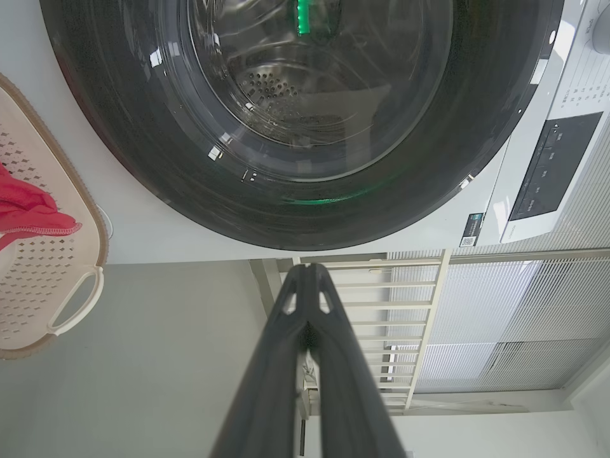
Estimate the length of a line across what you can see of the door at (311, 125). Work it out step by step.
Real span: about 45.3 cm
Endpoints: (91, 125), (516, 125)
Span in pixels = 516 - 91 = 425 px
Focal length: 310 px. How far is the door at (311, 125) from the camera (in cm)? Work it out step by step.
Distance = focal length * real span / span in pixels = 310 * 45.3 / 425 = 33.0 cm
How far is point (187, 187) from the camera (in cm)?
37.4
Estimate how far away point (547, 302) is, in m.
1.766
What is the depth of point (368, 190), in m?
0.383
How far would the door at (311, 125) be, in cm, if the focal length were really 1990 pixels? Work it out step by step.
Distance = focal length * real span / span in pixels = 1990 * 45.3 / 425 = 212.1 cm
